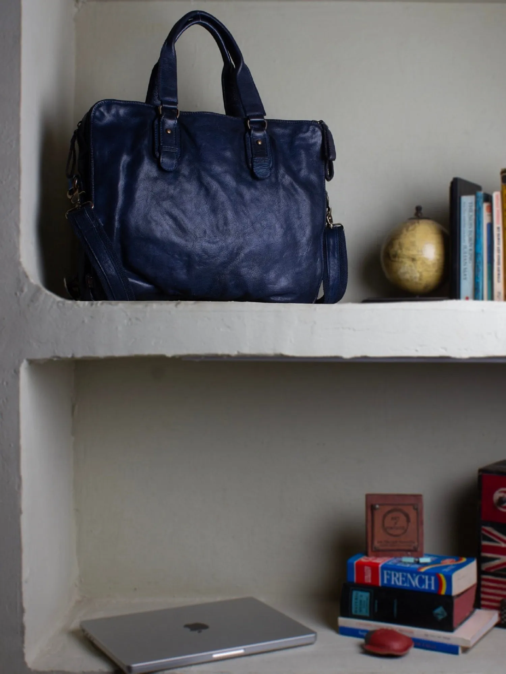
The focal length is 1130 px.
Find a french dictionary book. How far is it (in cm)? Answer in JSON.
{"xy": [415, 572], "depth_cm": 167.5}
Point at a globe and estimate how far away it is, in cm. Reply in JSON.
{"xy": [415, 254], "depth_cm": 177.0}
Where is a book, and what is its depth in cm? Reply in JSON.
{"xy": [429, 635], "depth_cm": 165.8}
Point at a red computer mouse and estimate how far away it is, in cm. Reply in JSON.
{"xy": [387, 642], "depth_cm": 162.3}
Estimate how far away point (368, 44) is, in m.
1.925
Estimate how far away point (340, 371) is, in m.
1.923
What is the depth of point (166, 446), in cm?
191.2
